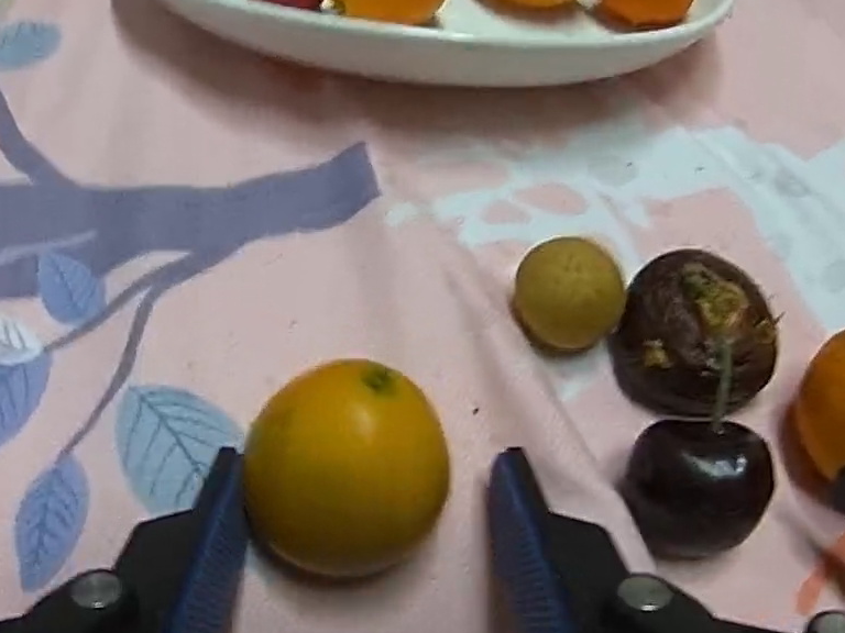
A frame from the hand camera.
Operator: Which direction should the orange at x=346, y=454 be nudged, right or left, to bring it sideways toward the dark fruit at x=700, y=484 in the picture?
Robot: right
Operator: Which way does the orange at x=346, y=454 slide in the picture if it's pulled away from the dark fruit at x=700, y=484, left or right?
Robot: left
